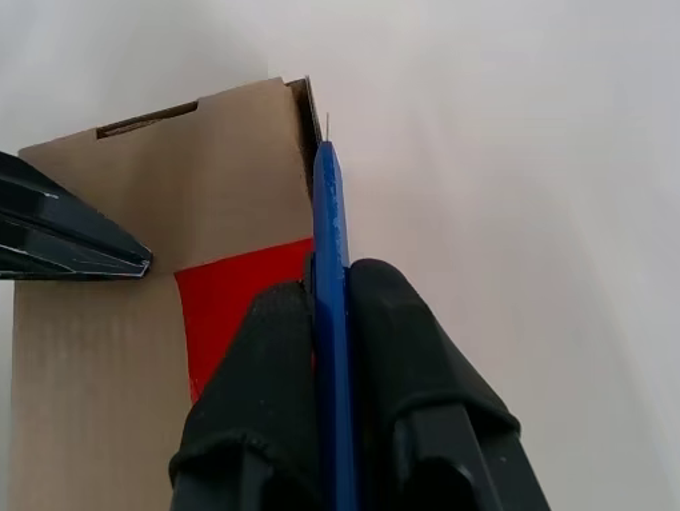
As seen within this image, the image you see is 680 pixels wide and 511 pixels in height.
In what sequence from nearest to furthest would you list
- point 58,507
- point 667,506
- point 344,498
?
point 344,498, point 58,507, point 667,506

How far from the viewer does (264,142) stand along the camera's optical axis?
147 millimetres

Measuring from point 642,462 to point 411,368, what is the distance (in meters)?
0.15

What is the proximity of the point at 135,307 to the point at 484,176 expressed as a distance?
13.8 cm

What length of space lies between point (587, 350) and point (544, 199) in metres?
0.06

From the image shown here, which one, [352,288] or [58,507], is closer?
[352,288]

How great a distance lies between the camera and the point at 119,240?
136 millimetres

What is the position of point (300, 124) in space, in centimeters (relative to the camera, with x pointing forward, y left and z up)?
(15.2, 1.2, 3.8)

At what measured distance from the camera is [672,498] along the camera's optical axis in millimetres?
170

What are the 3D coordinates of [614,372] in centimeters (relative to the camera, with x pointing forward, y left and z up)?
(18.2, -9.1, -3.9)

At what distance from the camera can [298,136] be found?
14.8 cm

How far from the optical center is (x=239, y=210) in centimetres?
14.2

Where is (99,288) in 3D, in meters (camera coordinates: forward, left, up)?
(0.140, 0.066, -0.009)

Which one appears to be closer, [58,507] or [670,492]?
[58,507]

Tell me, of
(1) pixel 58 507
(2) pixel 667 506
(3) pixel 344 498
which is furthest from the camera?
(2) pixel 667 506

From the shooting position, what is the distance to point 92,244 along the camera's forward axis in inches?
5.30

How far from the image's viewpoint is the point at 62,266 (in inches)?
5.19

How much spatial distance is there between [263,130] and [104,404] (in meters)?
0.09

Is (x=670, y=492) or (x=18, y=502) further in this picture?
(x=670, y=492)

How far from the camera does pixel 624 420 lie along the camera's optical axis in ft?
0.58

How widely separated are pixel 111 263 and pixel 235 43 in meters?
0.15

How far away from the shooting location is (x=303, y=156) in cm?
14.6

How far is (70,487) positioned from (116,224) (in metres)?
0.07
